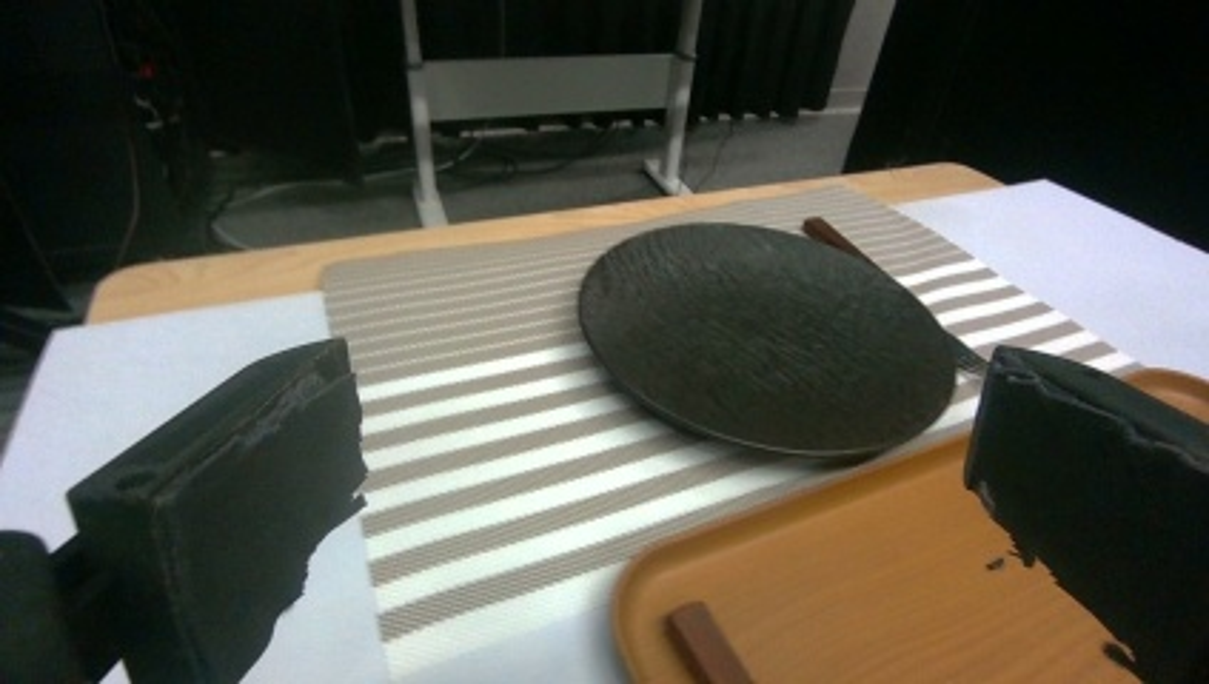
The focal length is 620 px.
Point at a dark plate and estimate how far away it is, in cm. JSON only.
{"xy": [765, 334], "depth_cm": 36.0}
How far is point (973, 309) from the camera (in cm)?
41.6
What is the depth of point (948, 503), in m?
0.280
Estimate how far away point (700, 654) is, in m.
0.211
